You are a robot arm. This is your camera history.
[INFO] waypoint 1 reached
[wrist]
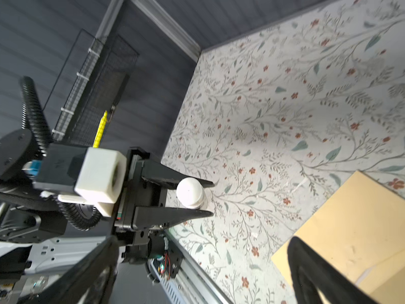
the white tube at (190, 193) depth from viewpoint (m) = 0.153
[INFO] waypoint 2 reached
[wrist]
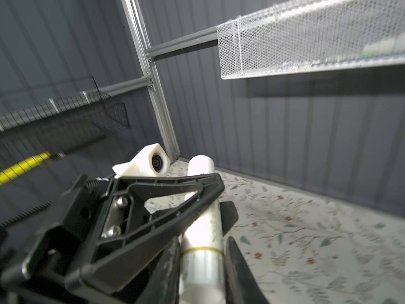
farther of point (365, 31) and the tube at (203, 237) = point (365, 31)
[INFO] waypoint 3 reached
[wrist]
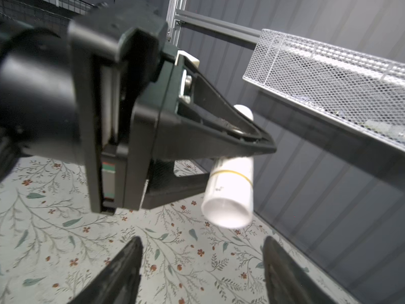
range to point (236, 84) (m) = 0.568
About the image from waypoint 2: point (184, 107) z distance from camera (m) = 0.733
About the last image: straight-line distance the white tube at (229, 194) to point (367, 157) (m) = 0.486
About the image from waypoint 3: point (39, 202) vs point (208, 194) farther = point (39, 202)
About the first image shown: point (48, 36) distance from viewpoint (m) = 0.539
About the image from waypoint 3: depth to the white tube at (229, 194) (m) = 0.079
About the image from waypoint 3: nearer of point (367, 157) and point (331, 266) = point (367, 157)
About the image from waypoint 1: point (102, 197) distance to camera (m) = 0.120
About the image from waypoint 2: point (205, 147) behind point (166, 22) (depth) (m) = 0.172
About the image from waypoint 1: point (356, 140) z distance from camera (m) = 0.305
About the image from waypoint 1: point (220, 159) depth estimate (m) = 0.525
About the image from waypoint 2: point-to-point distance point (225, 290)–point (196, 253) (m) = 0.020
